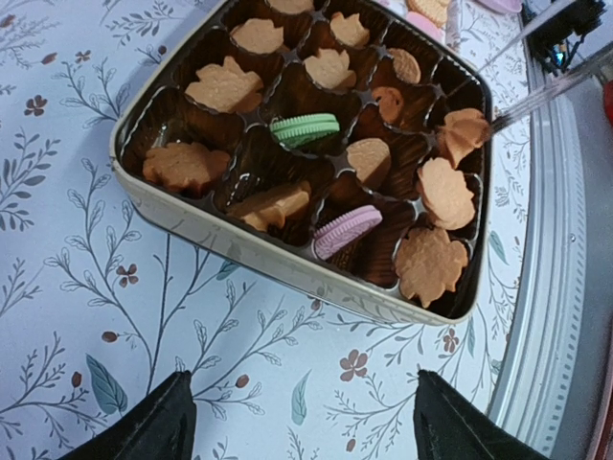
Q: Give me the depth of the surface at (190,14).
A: 19.4 cm.
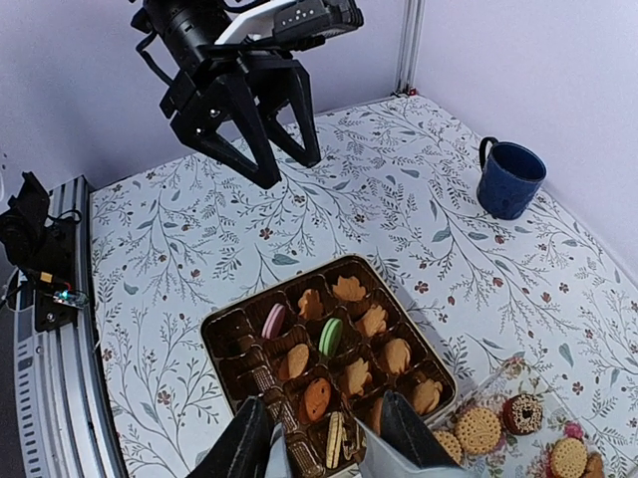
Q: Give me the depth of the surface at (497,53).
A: 49.3 cm.
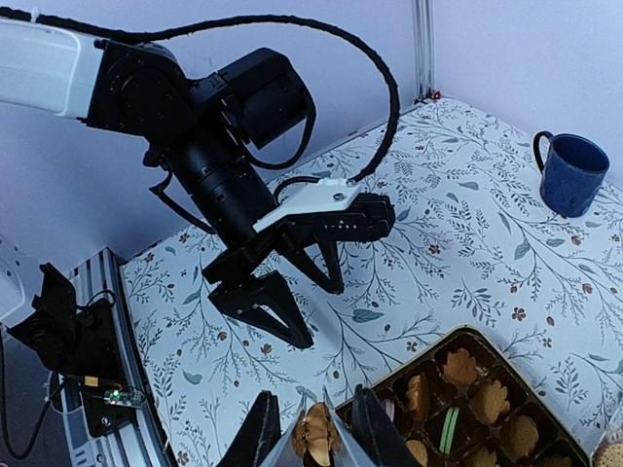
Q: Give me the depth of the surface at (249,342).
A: 34.3 cm.
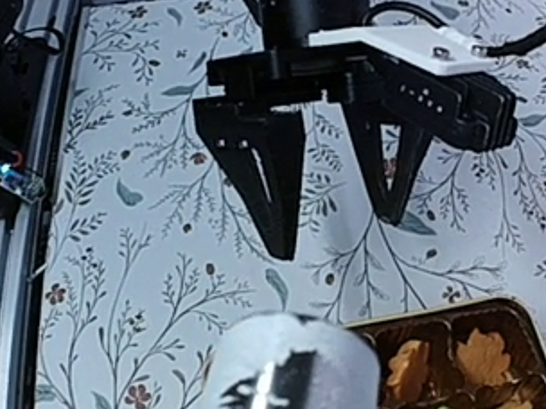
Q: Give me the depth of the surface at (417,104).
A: 23.7 cm.
